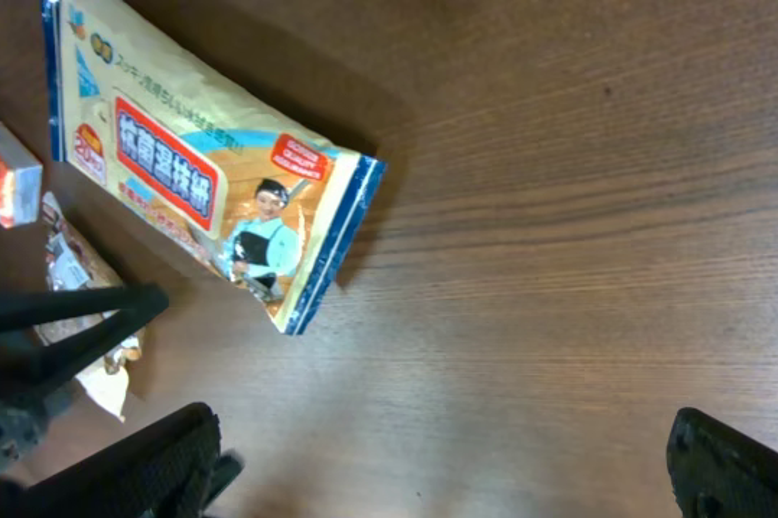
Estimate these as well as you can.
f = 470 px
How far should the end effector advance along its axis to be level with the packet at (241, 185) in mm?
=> 172
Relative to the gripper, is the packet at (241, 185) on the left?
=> yes
